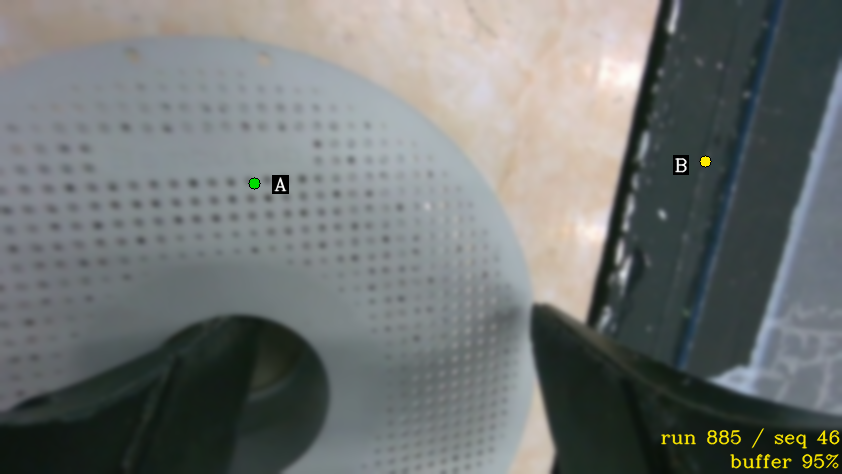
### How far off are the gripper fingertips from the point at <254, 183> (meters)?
0.061

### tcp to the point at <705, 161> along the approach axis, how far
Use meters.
0.117

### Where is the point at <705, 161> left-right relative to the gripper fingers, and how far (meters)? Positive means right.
0.167

